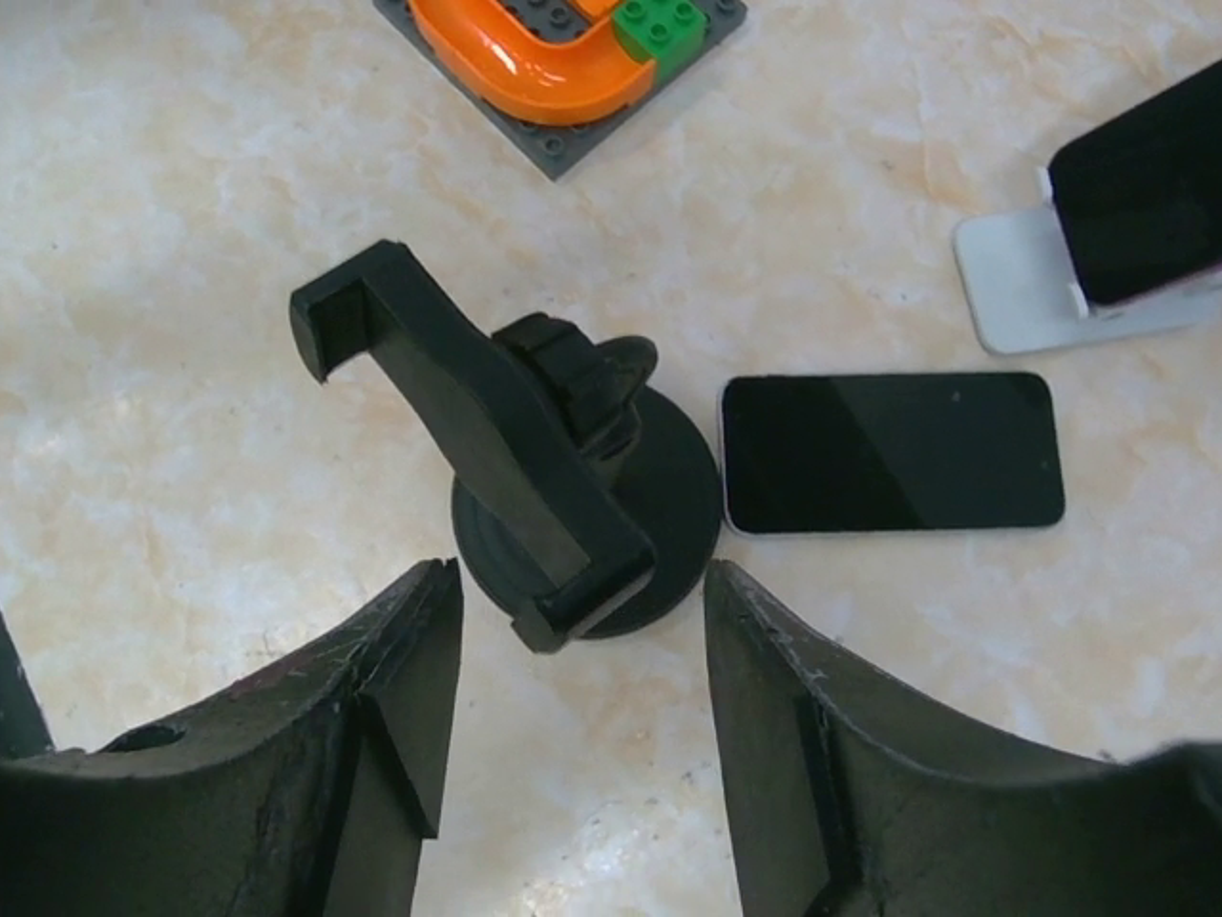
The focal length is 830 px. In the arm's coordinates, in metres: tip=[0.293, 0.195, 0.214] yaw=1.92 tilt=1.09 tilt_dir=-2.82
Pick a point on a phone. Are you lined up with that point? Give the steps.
Phone: pixel (860, 453)
Where the gripper would land, going straight down: (578, 578)
Offset right in the picture ≈ 0.128 m
Offset up in the picture ≈ 0.071 m
Picture right, in the arm's axes = (cos(yaw), sin(yaw)) = (cos(1.92), sin(1.92)) = (-0.342, 0.940)
Picture up, in the arm's axes = (-sin(yaw), cos(yaw)) = (-0.940, -0.342)
Move = offset right × picture right + offset up × picture up = 0.128 × (-0.342, 0.940) + 0.071 × (-0.940, -0.342) = (-0.111, 0.096) m
New position = tip + move = (0.293, 0.195) + (-0.111, 0.096) = (0.182, 0.291) m
Length of the move = √((-0.111)² + 0.096²) = 0.147 m
Lined up (within 0.02 m)? 0.147 ≥ 0.02, so no
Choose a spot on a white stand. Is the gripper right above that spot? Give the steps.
White stand: pixel (1030, 306)
Where the gripper would land, going straight down: (578, 578)
Offset right in the picture ≈ 0.209 m
Offset up in the picture ≈ 0.139 m
Picture right, in the arm's axes = (cos(yaw), sin(yaw)) = (cos(1.92), sin(1.92)) = (-0.342, 0.940)
Picture up, in the arm's axes = (-sin(yaw), cos(yaw)) = (-0.940, -0.342)
Move = offset right × picture right + offset up × picture up = 0.209 × (-0.342, 0.940) + 0.139 × (-0.940, -0.342) = (-0.202, 0.149) m
New position = tip + move = (0.293, 0.195) + (-0.202, 0.149) = (0.091, 0.344) m
Length of the move = √((-0.202)² + 0.149²) = 0.251 m
Lined up (within 0.02 m)? 0.251 ≥ 0.02, so no
